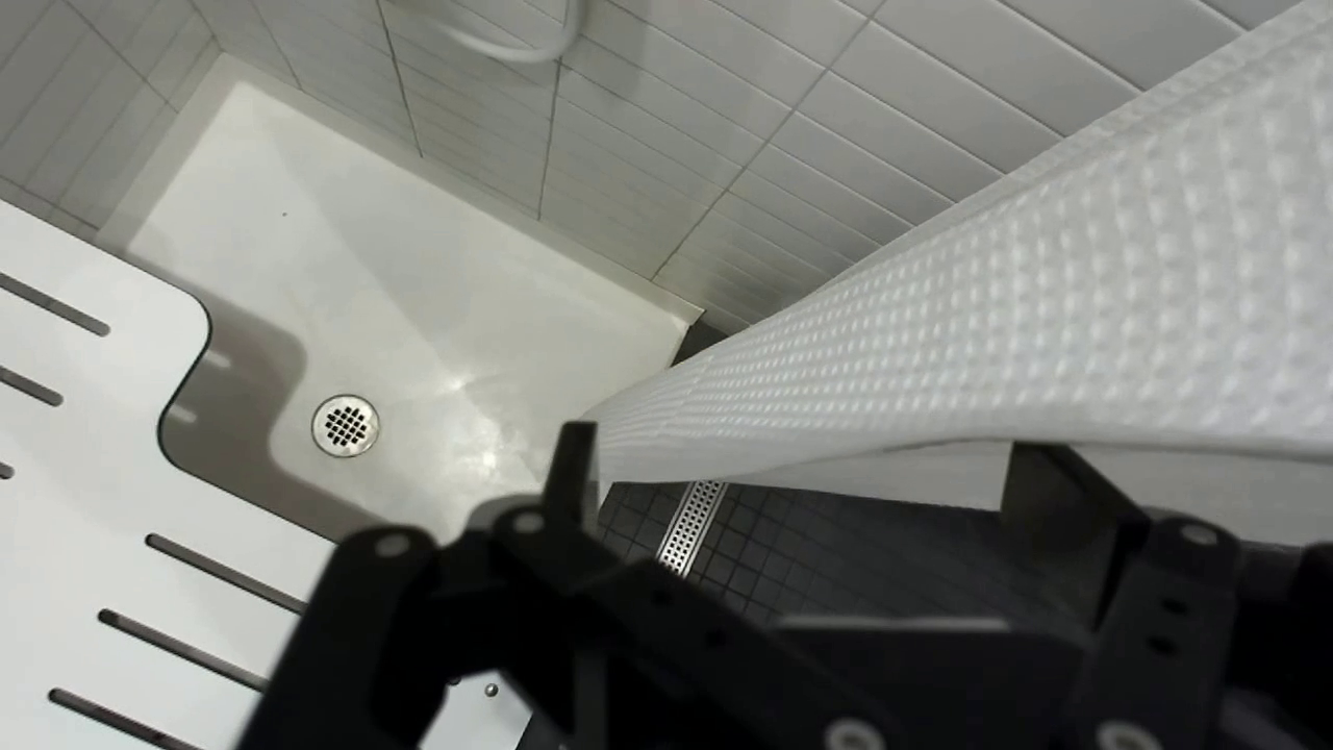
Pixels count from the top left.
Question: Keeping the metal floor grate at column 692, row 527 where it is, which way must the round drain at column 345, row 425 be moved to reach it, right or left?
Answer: right

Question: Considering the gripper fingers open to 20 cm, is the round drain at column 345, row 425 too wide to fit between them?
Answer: No.

